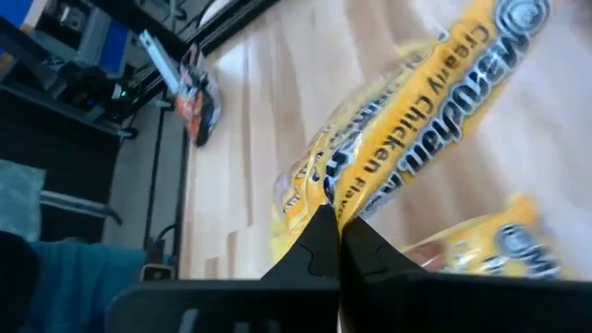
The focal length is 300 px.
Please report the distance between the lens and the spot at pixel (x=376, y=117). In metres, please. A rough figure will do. 0.10 m
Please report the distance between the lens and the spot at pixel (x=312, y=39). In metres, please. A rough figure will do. 0.43 m
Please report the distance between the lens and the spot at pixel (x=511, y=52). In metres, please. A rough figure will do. 0.10 m
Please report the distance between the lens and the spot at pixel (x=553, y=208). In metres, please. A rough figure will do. 0.21 m
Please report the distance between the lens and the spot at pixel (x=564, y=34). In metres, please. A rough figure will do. 0.24 m
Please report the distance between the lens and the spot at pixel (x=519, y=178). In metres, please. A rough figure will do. 0.23 m
